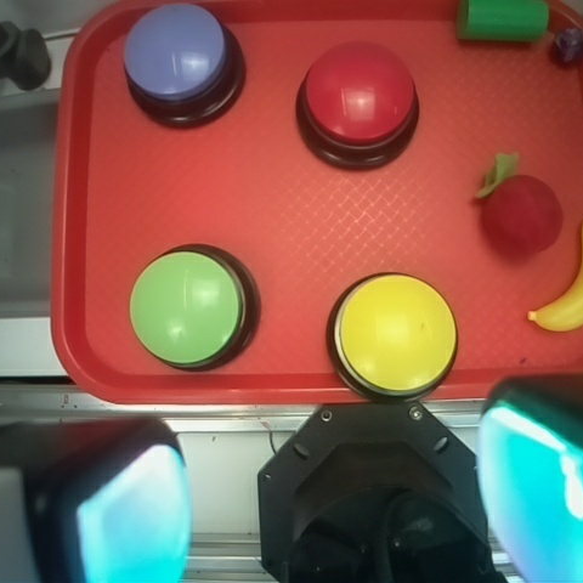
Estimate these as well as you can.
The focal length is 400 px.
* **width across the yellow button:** 75mm
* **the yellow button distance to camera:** 242mm
